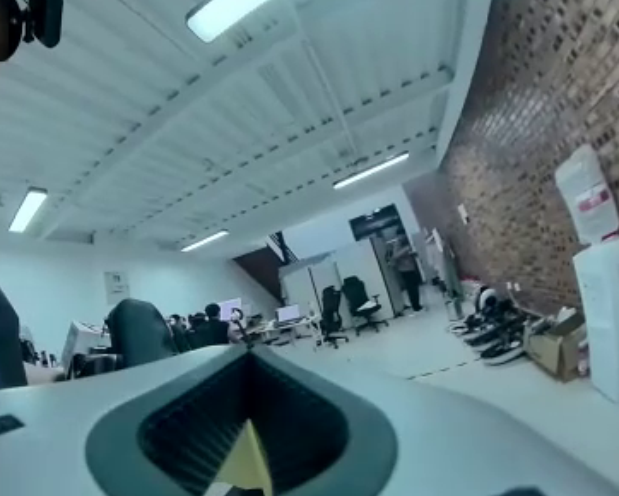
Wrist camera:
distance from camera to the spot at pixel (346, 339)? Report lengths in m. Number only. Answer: 4.74
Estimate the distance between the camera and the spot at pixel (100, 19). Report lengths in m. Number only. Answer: 0.84
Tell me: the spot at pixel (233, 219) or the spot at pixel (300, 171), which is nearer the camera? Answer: spot at pixel (300, 171)
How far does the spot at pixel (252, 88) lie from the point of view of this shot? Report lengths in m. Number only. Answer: 1.97
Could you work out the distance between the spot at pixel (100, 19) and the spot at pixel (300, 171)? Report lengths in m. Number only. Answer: 3.29
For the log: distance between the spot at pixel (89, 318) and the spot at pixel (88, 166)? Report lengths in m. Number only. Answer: 2.51
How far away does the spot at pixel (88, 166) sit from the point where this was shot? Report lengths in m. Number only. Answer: 1.99
